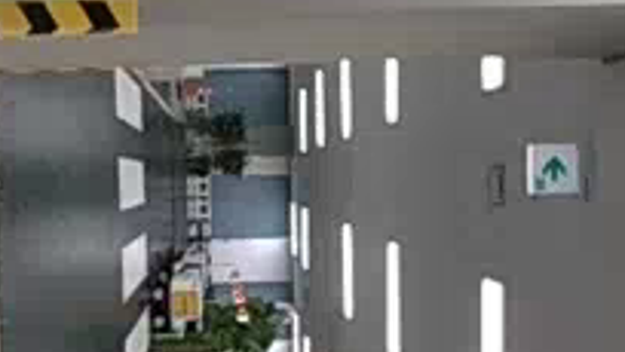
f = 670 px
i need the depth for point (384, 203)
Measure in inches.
Approximately 280.5 inches
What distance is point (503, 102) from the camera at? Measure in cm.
Approximately 412.2 centimeters
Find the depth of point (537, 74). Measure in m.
Approximately 3.716 meters
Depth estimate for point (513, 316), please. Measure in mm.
Approximately 3986 millimeters
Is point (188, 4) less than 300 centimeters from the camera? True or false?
True
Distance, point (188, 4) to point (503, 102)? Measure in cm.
Approximately 257.3 centimeters
